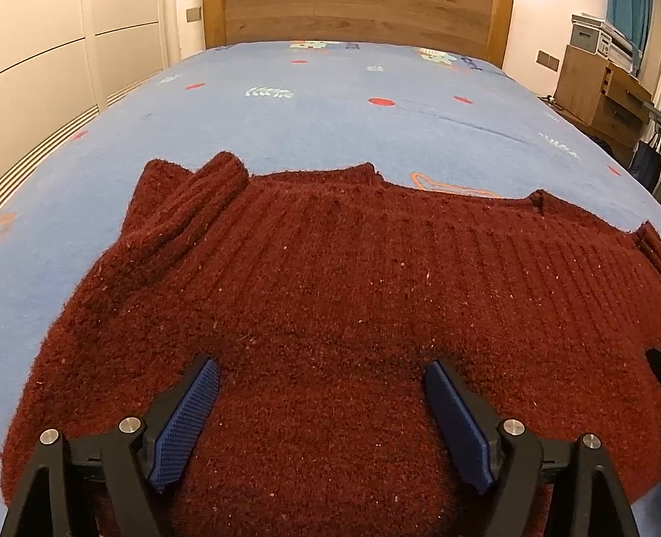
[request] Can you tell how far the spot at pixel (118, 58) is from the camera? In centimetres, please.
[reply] approx. 87.7cm
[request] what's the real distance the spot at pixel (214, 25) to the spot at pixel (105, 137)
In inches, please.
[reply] approx. 56.9in
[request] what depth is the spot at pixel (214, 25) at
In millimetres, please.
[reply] approx. 1196mm
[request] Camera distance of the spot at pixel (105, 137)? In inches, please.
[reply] approx. 12.6in
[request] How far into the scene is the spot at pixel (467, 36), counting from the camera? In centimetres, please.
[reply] approx. 120.2cm
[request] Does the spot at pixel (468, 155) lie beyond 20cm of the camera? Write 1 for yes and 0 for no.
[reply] 1
